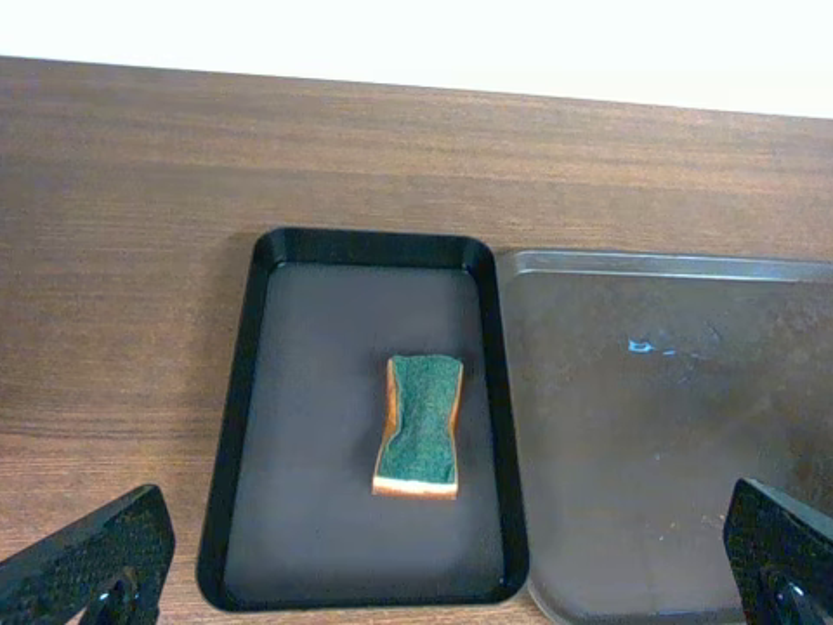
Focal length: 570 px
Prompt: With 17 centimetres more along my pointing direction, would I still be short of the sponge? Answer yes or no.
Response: yes

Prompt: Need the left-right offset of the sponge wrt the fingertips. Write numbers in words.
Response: two centimetres left

